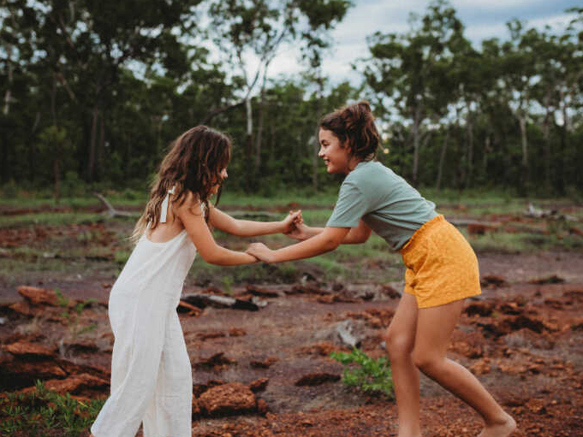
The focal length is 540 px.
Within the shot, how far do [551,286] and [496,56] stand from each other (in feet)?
99.0

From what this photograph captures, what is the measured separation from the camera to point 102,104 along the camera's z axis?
84.3 feet

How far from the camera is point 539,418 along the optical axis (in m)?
3.41

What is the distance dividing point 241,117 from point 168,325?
37694 mm

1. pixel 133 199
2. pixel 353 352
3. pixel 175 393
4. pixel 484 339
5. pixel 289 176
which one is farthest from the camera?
pixel 289 176

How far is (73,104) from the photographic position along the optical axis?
1388 inches

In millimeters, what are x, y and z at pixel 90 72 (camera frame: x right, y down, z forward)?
(-10097, -7352, 26978)

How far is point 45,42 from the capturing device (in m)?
25.8

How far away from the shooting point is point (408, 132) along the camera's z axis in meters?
44.9

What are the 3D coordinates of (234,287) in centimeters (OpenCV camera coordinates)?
(-83, 100, 776)

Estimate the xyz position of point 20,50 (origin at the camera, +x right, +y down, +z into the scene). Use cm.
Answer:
(-1429, -891, 2841)

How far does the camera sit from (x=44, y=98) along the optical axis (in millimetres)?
36282

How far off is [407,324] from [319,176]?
119 ft

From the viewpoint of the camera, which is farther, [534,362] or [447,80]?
[447,80]

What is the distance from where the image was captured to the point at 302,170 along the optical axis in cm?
3801

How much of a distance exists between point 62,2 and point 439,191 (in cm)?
2279

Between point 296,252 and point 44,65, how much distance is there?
3104 cm

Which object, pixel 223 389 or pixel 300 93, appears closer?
pixel 223 389

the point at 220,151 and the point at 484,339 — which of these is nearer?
the point at 220,151

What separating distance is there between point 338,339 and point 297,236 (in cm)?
237

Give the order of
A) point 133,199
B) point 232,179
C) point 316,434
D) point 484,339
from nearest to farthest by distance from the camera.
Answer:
point 316,434 < point 484,339 < point 133,199 < point 232,179

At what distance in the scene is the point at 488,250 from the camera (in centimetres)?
1163

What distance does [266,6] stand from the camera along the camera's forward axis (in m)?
25.0
